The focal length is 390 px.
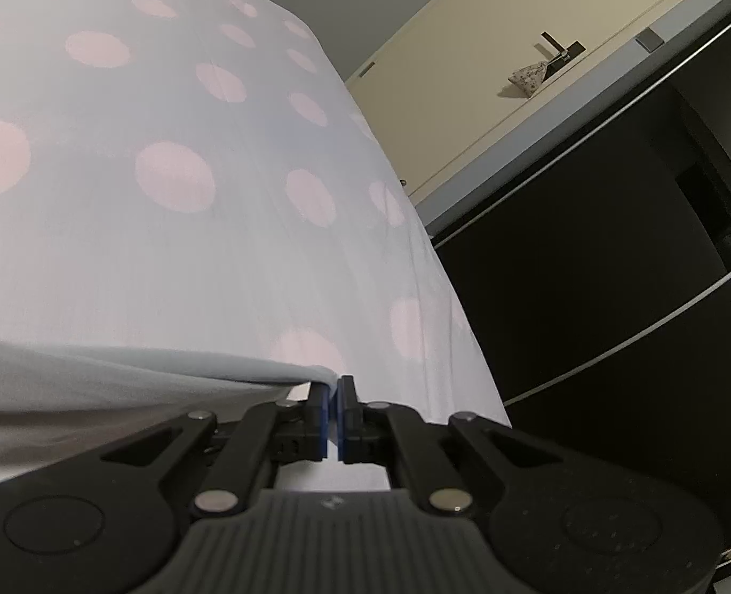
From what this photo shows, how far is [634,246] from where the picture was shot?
1.094m

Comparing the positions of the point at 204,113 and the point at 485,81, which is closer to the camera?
the point at 204,113

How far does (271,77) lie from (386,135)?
1381 millimetres

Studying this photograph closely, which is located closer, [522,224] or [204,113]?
[204,113]

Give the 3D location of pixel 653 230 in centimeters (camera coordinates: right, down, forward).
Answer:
(96.0, -21.0, 104.8)

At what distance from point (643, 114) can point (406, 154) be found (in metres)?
1.035

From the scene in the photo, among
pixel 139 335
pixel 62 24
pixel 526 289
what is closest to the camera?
pixel 139 335

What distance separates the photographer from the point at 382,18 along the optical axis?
157.9 cm

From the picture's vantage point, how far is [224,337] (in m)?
0.240

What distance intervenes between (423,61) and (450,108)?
313 millimetres

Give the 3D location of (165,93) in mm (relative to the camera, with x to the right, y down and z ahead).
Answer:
(-184, -191, 301)

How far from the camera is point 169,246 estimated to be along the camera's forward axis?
0.239 metres

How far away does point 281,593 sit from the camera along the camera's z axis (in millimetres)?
38

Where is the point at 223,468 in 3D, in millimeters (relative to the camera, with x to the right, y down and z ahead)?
(-25, 32, 65)

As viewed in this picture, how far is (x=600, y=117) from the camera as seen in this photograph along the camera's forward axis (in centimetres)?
117.2

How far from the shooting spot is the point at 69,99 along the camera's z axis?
0.711 feet

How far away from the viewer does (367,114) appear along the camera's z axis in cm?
182.8

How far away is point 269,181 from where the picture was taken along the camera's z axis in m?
0.352

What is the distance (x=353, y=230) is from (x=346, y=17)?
5.359 ft

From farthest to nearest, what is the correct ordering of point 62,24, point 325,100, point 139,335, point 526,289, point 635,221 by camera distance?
1. point 526,289
2. point 635,221
3. point 325,100
4. point 62,24
5. point 139,335

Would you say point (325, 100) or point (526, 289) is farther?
point (526, 289)

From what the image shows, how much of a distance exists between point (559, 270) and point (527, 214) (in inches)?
9.54

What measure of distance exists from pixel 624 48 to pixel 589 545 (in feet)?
5.307
